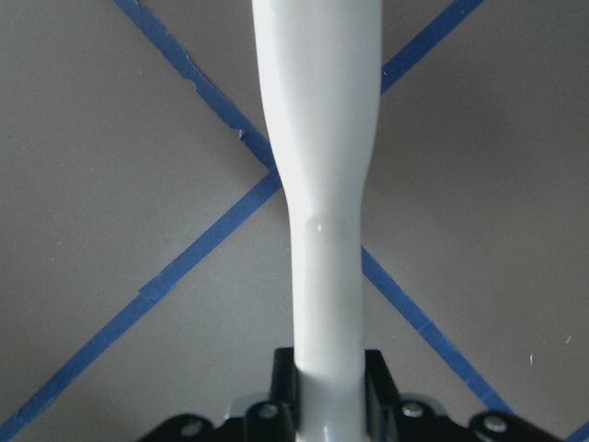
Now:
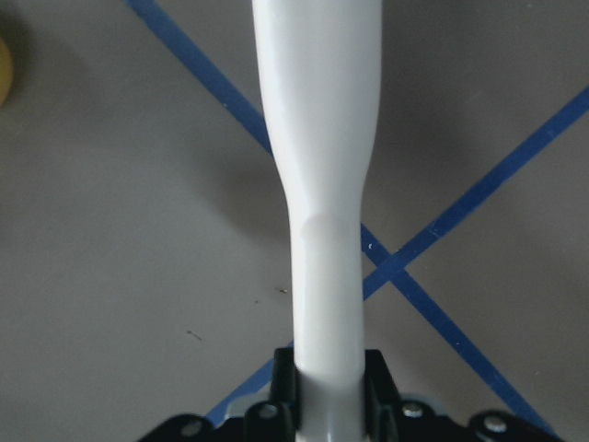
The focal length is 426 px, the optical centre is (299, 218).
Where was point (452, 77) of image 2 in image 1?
[1, 299]
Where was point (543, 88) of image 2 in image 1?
[85, 306]
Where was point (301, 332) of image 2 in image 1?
moved
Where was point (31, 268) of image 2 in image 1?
out of view
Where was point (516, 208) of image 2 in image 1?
[87, 401]
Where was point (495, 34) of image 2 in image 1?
[30, 266]
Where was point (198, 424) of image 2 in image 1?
on the gripper
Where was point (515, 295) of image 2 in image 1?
out of view
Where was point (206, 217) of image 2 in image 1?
out of view
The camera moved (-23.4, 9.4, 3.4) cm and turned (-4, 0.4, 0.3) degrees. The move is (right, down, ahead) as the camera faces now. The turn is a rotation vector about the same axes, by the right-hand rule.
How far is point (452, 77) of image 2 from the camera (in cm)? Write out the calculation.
Same point in image 1: (1, 299)
Lens distortion: small
With the camera's turn undone = (1, 299) rotated by (4, -0.4, -0.3) degrees = (0, 270)
Parallax in x = 0 - 452 = -452 px
Pixels from centre = 0 - 299 = -299 px
Depth = (focal length · move right - pixels from centre · move ahead) / parallax = (426 · (-23.4) - (-299) · 3.4) / (-452) = (-9968.4 - (-1016.6)) / (-452) = -8951.8 / (-452) = 19.8 cm
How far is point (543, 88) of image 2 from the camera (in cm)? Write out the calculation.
Same point in image 1: (85, 306)
Lens distortion: small
With the camera's turn undone = (85, 306) rotated by (4, -0.4, -0.3) degrees = (84, 277)
Parallax in x = 84 - 543 = -459 px
Pixels from centre = 84 - 299 = -215 px
Depth = (focal length · move right - pixels from centre · move ahead) / parallax = (426 · (-23.4) - (-215) · 3.4) / (-459) = (-9968.4 - (-731)) / (-459) = -9237.4 / (-459) = 20.1 cm
